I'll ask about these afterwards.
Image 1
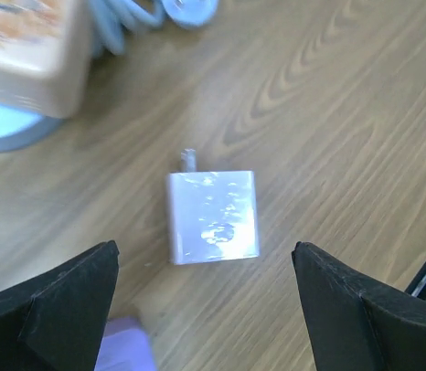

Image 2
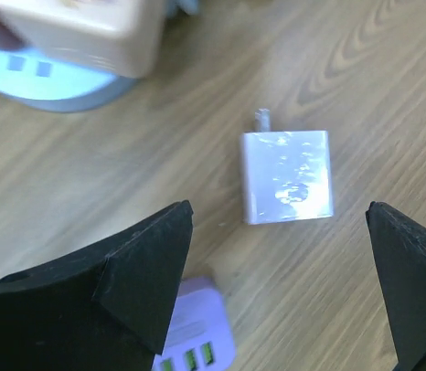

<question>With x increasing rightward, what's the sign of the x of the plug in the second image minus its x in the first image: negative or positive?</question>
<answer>positive</answer>
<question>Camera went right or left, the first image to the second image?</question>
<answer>left</answer>
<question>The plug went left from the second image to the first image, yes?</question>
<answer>yes</answer>
